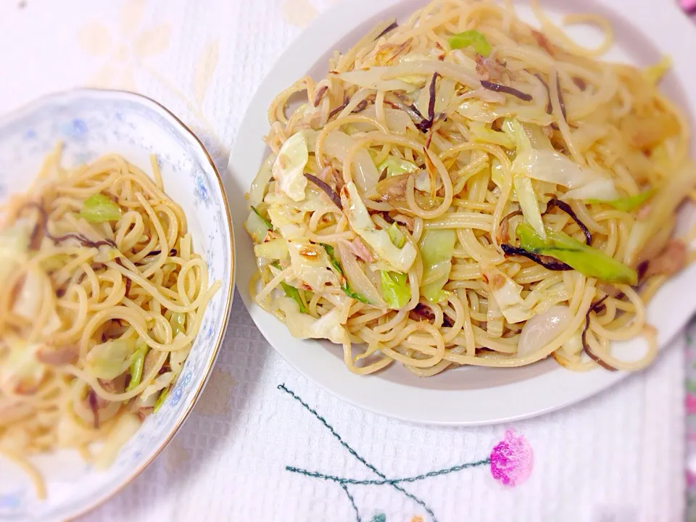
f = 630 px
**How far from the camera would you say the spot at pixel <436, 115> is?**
I'd estimate 28.8 centimetres.

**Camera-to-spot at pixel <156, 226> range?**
About 32.8 centimetres from the camera.

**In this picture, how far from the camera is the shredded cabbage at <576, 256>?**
The shredded cabbage at <576, 256> sits about 27.5 centimetres away.

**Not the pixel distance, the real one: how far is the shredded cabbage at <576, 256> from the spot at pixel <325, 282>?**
Close to 11.6 centimetres.

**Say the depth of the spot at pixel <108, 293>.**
The camera is 31.6 centimetres from the spot at pixel <108, 293>.

